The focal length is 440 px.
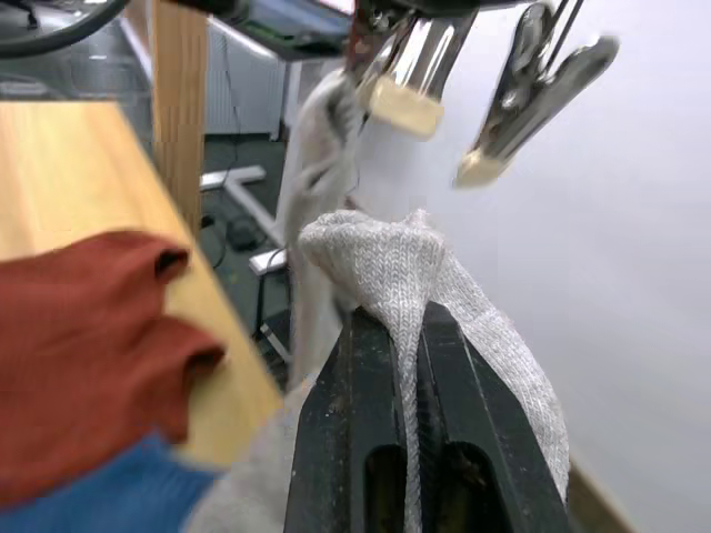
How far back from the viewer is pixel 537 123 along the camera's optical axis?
12.6cm

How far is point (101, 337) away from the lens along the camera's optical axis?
0.823 ft

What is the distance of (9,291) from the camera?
0.862 feet

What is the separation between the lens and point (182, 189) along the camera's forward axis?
504 millimetres

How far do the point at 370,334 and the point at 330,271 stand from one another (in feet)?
0.062

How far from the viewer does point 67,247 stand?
294mm

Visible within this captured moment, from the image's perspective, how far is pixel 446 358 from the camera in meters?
0.071

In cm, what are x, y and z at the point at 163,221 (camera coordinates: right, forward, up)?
(-15.8, 35.4, 3.5)

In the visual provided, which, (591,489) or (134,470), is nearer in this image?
(134,470)

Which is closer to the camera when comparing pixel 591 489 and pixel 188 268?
pixel 188 268

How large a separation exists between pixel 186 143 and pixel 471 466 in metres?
0.502

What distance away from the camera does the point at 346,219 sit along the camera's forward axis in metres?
0.098

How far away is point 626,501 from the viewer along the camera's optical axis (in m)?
0.896

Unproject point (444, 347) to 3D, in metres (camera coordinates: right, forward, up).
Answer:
(0.015, 0.074, -0.014)

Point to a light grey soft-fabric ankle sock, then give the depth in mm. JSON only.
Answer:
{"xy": [444, 283], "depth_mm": 100}

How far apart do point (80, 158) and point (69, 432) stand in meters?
0.276

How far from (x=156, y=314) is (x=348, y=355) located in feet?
0.776

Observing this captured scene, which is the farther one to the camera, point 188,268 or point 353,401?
point 188,268
